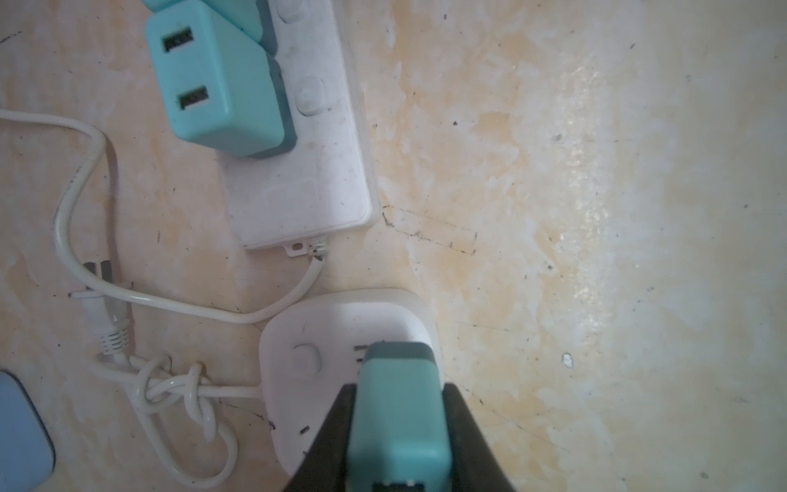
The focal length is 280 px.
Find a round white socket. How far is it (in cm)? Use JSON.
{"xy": [306, 332], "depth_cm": 14.5}
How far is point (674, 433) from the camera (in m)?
0.145
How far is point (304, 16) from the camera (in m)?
0.130
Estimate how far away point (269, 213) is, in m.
0.142
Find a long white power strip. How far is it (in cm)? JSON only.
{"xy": [315, 187], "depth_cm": 13.7}
